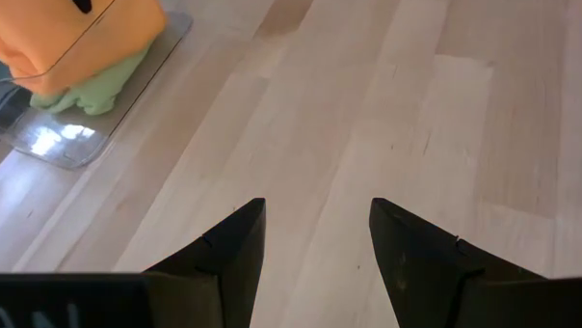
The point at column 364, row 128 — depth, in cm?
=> I'd say 25.7 cm.
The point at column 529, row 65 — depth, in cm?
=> I'd say 25.3 cm.
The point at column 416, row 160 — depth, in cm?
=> I'd say 23.4 cm.
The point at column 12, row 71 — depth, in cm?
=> I'd say 28.5 cm.
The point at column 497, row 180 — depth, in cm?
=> I'd say 21.4 cm.
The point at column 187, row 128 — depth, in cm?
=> I'd say 29.9 cm.
